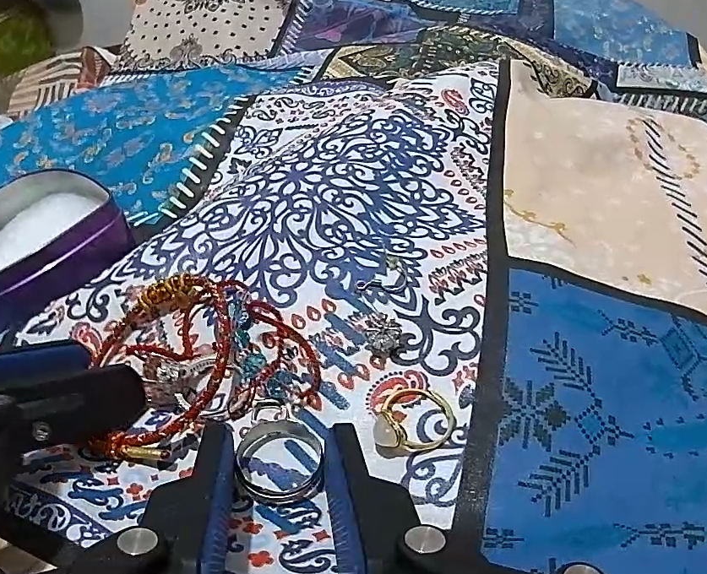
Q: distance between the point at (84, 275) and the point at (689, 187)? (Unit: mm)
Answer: 316 mm
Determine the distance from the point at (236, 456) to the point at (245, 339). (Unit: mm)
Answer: 40 mm
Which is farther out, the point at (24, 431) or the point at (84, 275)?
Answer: the point at (84, 275)
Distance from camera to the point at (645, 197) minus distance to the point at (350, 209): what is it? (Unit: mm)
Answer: 45 mm
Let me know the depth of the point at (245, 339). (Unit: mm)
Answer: 149 mm
